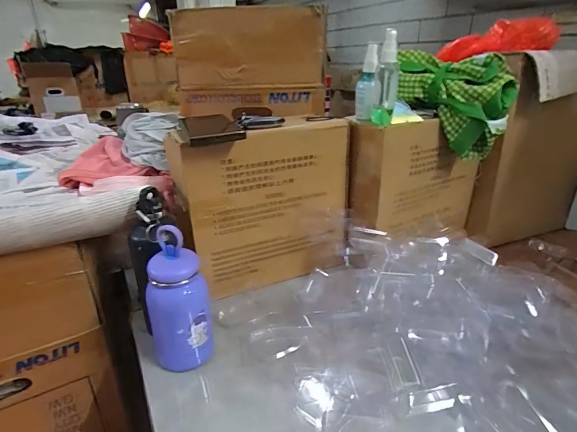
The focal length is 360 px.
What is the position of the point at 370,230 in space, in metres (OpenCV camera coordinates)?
(0.136, 0.024, 0.597)

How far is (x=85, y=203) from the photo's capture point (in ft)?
1.55

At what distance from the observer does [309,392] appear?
0.43 m

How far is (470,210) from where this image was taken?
30.03 inches

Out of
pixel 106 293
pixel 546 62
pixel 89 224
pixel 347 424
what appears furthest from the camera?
pixel 106 293

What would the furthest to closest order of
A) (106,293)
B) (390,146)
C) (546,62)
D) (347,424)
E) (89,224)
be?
(106,293) → (546,62) → (390,146) → (89,224) → (347,424)

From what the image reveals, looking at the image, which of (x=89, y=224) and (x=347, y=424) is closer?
(x=347, y=424)

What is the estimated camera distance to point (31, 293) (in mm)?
503

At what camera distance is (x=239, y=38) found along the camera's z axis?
778 mm

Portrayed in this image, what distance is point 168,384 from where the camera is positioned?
17.81 inches

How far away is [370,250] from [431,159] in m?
0.20

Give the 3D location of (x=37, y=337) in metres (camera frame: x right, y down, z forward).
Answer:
(-0.369, 0.179, 0.527)

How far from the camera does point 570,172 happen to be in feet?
2.71

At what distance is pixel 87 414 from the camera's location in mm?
621

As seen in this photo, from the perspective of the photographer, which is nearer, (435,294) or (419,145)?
(435,294)

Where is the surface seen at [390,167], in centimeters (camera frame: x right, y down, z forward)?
(16.9, -8.1, 59.3)

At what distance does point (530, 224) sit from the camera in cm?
81.4

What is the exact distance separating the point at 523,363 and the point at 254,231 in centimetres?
40.8

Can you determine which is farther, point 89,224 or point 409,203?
point 409,203

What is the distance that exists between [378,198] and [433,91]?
0.22 metres

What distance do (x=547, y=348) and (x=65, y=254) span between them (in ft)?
2.14

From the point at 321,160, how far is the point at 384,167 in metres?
0.10

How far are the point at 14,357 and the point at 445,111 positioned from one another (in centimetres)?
77.7
